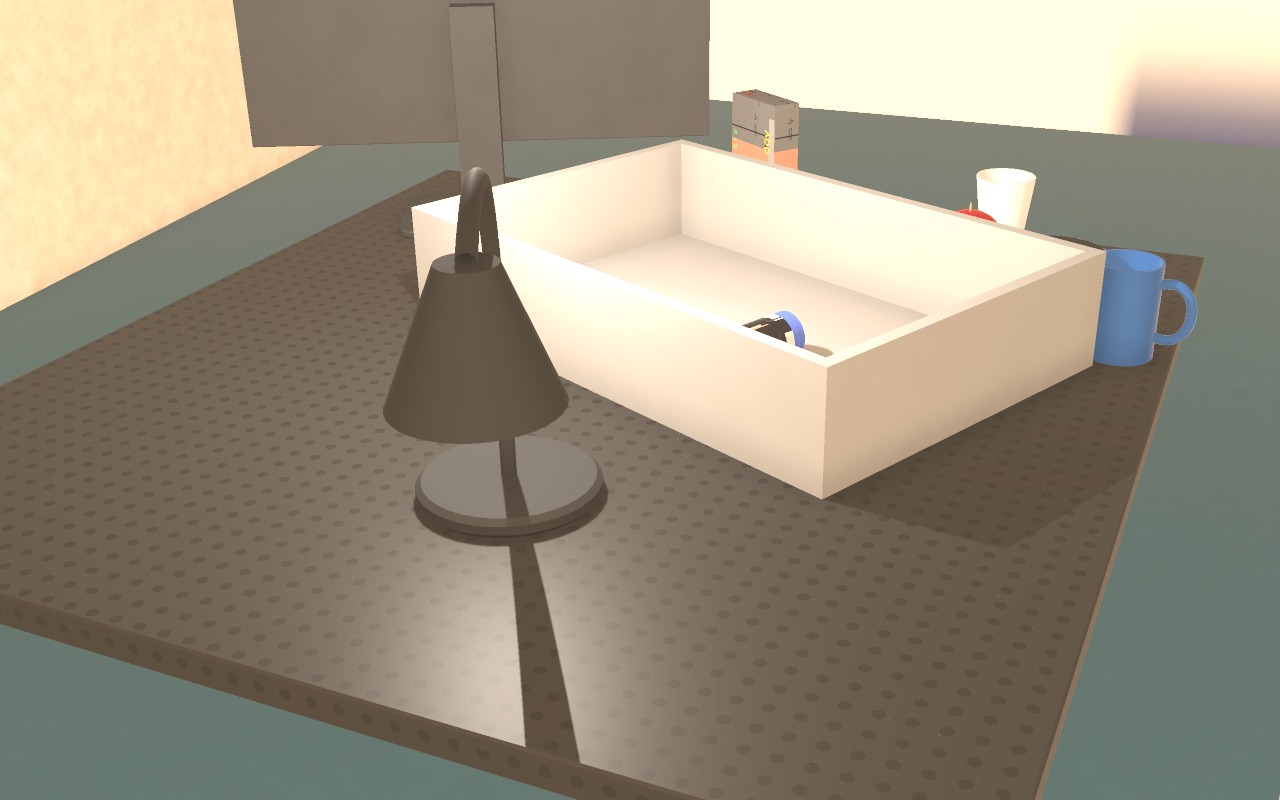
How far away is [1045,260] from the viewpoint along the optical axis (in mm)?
1411

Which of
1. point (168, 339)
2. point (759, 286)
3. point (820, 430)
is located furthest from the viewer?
point (759, 286)

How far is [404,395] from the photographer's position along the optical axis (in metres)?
0.83

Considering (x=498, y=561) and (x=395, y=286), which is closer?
(x=498, y=561)

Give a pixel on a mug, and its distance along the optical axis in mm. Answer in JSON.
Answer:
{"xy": [1135, 308], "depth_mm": 1393}

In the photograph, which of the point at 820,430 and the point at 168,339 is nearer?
the point at 820,430

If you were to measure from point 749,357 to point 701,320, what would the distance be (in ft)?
0.20

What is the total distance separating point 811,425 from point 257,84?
39.26 inches

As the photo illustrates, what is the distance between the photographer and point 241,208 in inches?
200.36

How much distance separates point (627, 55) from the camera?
1.81 meters

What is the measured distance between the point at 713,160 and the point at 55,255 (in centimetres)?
328.5

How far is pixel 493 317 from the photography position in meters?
0.82

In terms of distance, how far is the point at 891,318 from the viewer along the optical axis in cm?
153.9

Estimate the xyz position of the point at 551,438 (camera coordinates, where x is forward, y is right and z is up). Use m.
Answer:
(1.258, -0.078, -0.034)

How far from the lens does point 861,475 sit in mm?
1213

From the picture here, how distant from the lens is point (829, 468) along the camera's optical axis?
117.9 centimetres

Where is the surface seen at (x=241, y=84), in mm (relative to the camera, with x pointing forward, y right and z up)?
(5260, -1470, 1164)

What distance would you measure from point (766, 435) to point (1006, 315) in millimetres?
258
